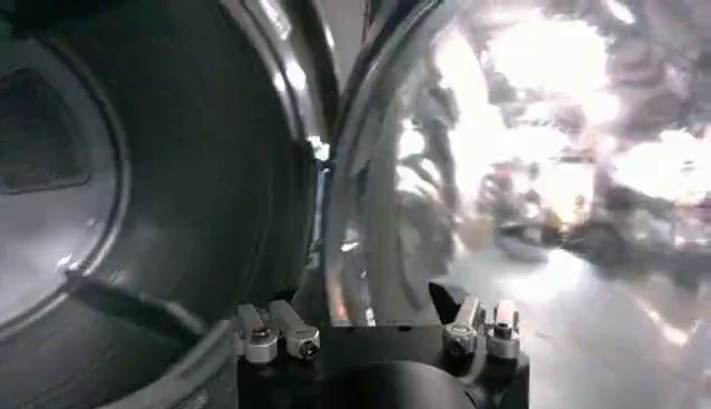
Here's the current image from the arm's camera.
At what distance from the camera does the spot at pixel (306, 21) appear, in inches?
16.5
